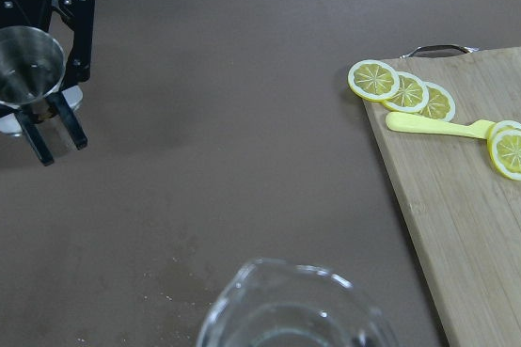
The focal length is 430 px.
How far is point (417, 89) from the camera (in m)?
0.498
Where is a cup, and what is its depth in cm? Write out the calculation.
Pixel: (17, 62)
Opposite edges: (4, 27), (29, 103)
Span in the image = sqrt((29 - 4)^2 + (103 - 27)^2) = 80 px
Real span: about 4.6 cm
Distance = focal length * real span / span in the image = 430 * 4.6 / 80 = 24.7 cm
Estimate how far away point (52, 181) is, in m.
0.431
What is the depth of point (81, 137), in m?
0.283
